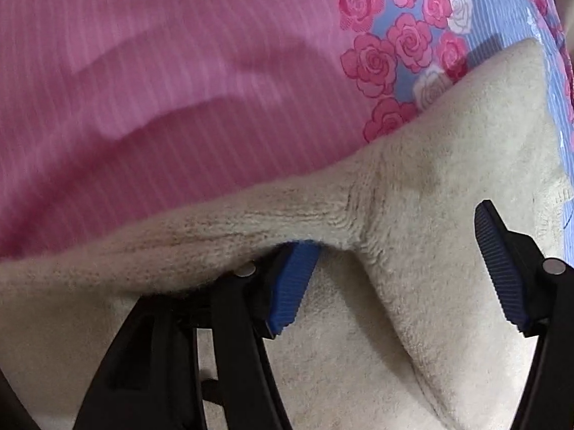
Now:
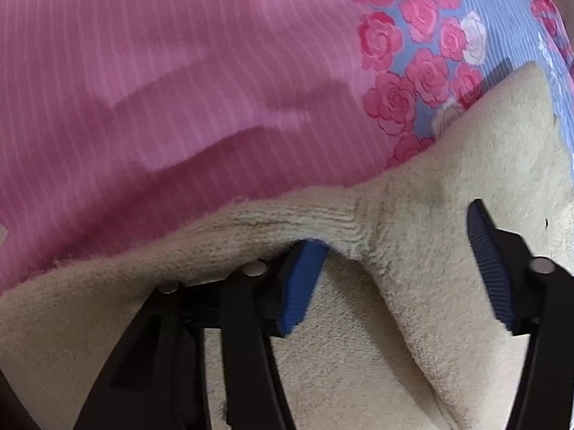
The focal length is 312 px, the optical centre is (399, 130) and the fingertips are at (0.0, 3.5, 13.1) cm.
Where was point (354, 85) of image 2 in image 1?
[332, 44]
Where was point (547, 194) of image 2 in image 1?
[535, 173]
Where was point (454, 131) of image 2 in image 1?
[446, 109]
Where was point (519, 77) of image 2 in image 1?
[516, 58]
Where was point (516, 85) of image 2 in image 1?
[511, 65]
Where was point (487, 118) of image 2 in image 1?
[482, 99]
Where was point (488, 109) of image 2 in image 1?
[483, 88]
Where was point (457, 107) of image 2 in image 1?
[439, 74]
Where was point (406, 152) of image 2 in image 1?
[385, 116]
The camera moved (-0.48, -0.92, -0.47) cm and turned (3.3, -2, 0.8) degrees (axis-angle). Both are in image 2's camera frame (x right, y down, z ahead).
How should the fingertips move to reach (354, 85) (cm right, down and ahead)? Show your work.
Same point in image 1: (332, 44)
Lens distortion: too large to triangulate
Depth by eye ≈ 13.6 cm
Right of the camera = (x − centre x) × depth / focal length = (354 − 399) × 13.6 / 312 = -2.0 cm
Down from the camera = (y − centre y) × depth / focal length = (85 − 130) × 13.6 / 312 = -2.0 cm
Offset = (right, down, depth) − fingertips = (-2.0, -2.0, 13.6) − (0.0, 3.5, 13.1) = (-2.0, -5.5, 0.5) cm
Between the fingers? no
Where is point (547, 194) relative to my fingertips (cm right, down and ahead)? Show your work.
Same point in image 1: (535, 173)
Lens distortion: too large to triangulate
Depth by eye ≈ 24.3 cm
Right of the camera ≈ 12.8 cm
Down from the camera ≈ 5.5 cm
Offset = (right, down, depth) − fingertips = (12.8, 5.5, 24.3) − (0.0, 3.5, 13.1) = (12.8, 2.0, 11.2) cm
Between the fingers? no
